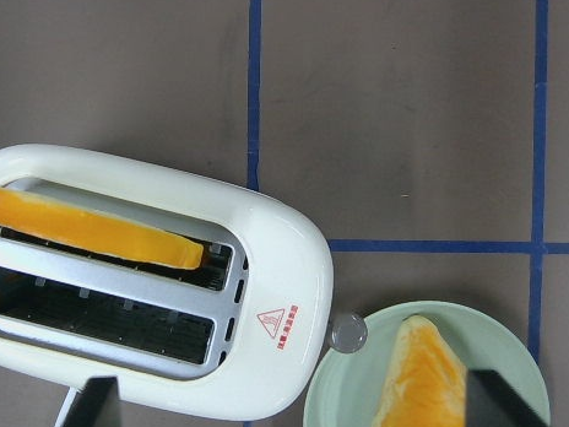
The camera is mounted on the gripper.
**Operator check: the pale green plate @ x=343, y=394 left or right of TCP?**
Right.

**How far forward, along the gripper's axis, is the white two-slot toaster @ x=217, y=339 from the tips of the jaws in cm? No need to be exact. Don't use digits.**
Fifteen centimetres.

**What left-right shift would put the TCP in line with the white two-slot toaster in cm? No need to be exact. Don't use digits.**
Three centimetres left.

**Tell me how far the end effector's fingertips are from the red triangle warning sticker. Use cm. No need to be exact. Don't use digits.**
Fifteen centimetres.

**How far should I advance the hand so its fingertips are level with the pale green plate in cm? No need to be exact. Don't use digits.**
Thirty centimetres.

